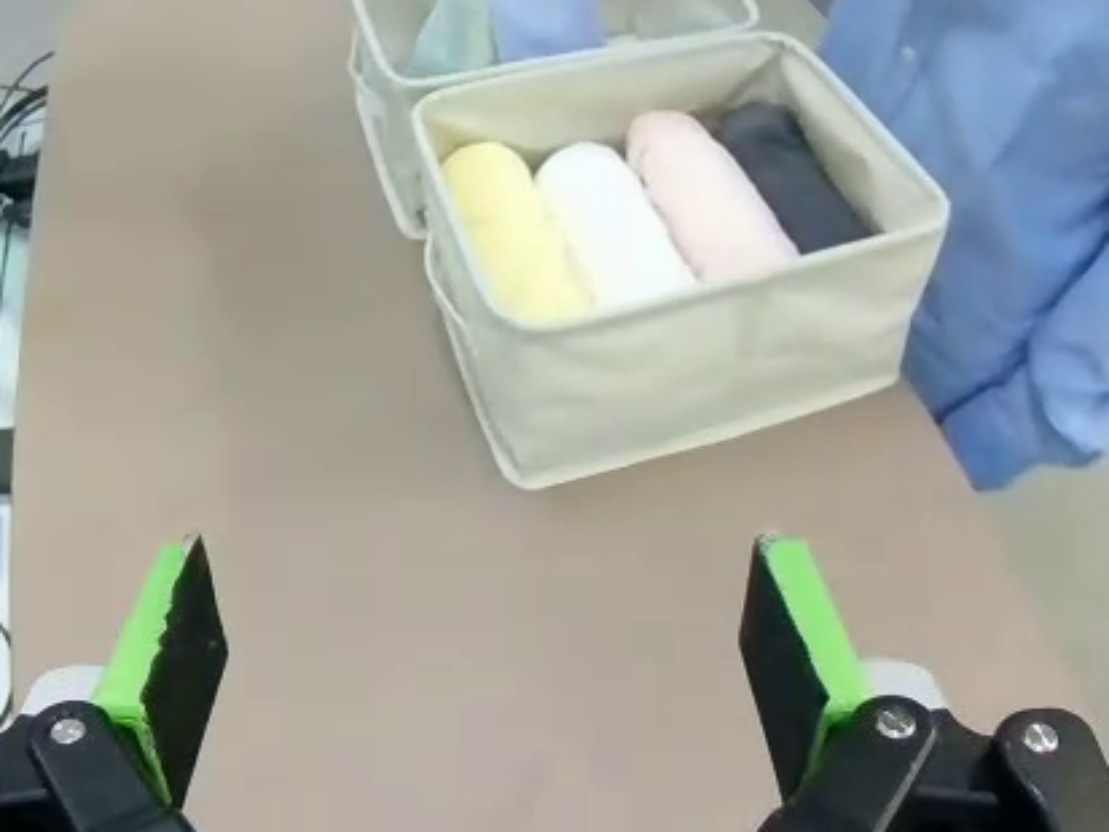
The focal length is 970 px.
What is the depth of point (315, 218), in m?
0.742
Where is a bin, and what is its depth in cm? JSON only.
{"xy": [712, 363], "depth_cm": 52.8}
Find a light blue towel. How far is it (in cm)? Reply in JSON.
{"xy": [546, 1], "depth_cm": 66.6}
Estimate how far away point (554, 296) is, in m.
0.562
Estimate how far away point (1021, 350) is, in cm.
68.2
